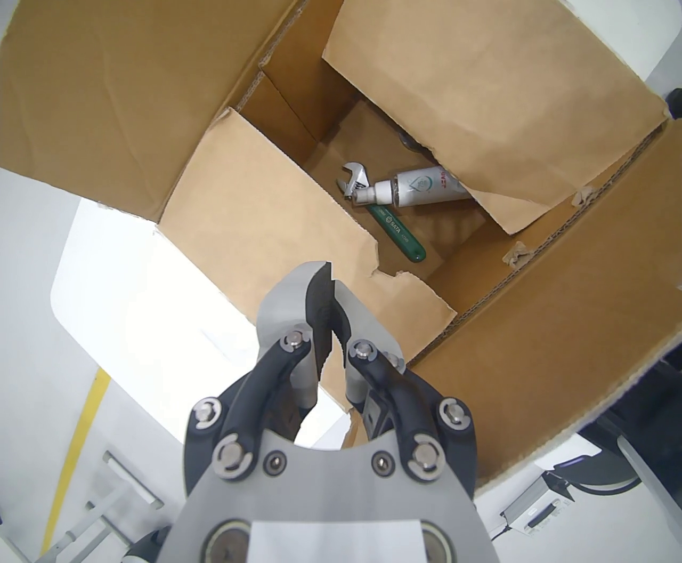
From the viewpoint, pixel (527,496) is farther than the white tube located at (420,186) by approximately 64.8 centimetres.
Measured in 3D, the distance from pixel (276,242) to pixel (294,420) is 13.6 centimetres.
Pixel (218,145) and the wrench located at (391,227) are 21.1 centimetres apart.
Weighing pixel (294,420) against the wrench located at (391,227) for camera distance, the nearer is pixel (294,420).
The direct distance between pixel (88,292) and the white tube located at (420,186) works out to 60.5 centimetres.
The segment joining pixel (299,243) and pixel (274,13) has a length of 16.1 centimetres.
